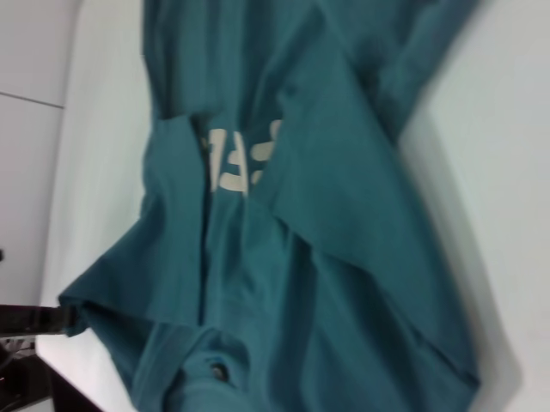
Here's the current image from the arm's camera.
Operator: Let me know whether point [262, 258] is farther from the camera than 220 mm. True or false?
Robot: True.
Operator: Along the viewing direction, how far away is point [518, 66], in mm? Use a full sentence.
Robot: Looking through the camera, point [518, 66] is about 249 mm away.
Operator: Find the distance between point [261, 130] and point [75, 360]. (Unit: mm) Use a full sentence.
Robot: The 3D distance between point [261, 130] and point [75, 360] comes to 490 mm.
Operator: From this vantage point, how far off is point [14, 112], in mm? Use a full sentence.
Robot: Point [14, 112] lies at roughly 927 mm from the camera.
